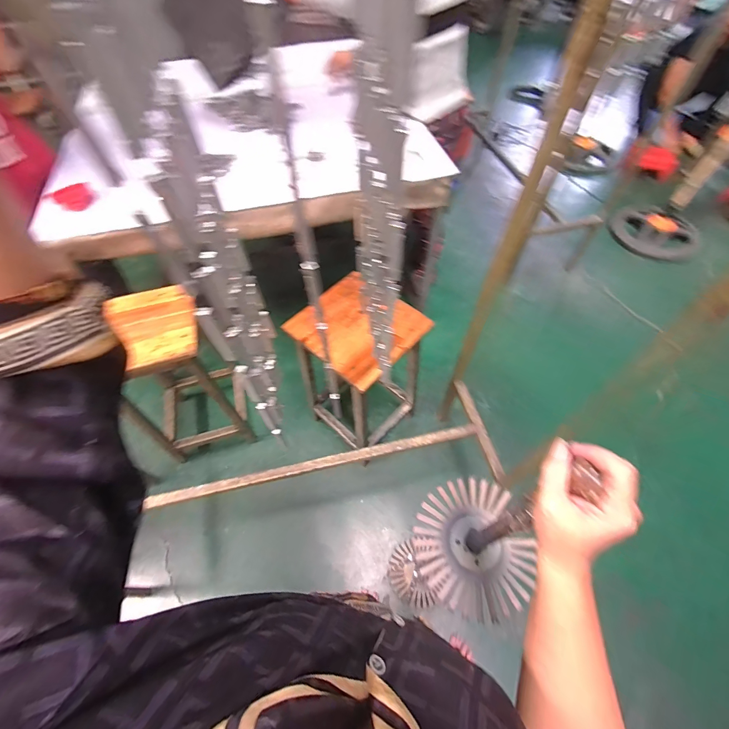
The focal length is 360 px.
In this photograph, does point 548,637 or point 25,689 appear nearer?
point 25,689

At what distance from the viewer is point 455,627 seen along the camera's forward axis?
1.144 meters

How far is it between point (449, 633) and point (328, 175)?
154.5 cm

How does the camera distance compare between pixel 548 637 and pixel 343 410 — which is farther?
pixel 343 410

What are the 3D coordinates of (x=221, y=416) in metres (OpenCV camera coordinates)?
(-0.623, 0.226, 1.548)

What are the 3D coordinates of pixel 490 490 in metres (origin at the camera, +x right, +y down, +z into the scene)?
(0.222, 0.222, 0.625)

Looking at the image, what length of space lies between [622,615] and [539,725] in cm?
137.6

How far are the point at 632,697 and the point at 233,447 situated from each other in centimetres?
170.6

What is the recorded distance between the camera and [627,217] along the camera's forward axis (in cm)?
222.7

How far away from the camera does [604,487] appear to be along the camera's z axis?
0.908 feet

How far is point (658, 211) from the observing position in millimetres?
2062

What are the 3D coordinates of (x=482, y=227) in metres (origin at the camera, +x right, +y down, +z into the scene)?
(0.698, -0.814, 2.112)

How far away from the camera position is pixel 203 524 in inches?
52.21

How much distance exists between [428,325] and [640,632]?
1.330 metres

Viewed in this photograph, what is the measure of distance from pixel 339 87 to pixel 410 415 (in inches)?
50.54

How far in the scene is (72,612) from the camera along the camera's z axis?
189 millimetres

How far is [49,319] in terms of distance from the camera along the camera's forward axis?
7.53 inches

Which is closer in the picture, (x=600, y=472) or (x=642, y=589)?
(x=600, y=472)

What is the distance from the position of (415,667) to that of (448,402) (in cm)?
110.5

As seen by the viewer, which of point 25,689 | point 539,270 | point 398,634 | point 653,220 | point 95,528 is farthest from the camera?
point 653,220

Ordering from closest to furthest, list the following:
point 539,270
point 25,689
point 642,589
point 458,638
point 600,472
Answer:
point 25,689 < point 600,472 < point 458,638 < point 642,589 < point 539,270

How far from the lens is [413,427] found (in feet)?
5.179

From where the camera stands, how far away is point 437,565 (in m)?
0.566
